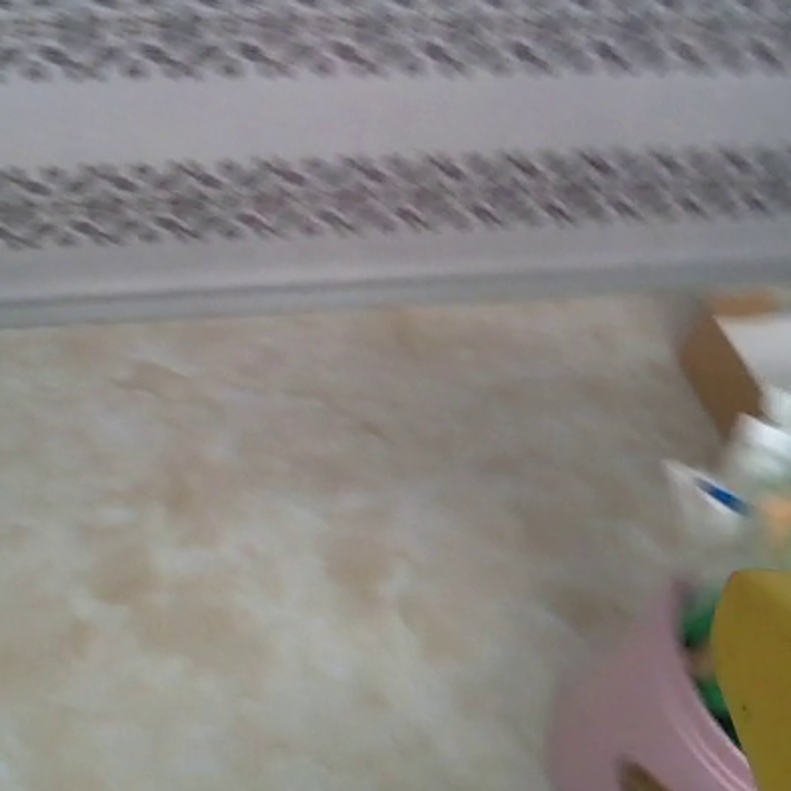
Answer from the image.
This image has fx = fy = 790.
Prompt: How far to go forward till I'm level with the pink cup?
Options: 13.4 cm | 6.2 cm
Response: 13.4 cm

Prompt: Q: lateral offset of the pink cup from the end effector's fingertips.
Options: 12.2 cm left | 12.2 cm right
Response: 12.2 cm right

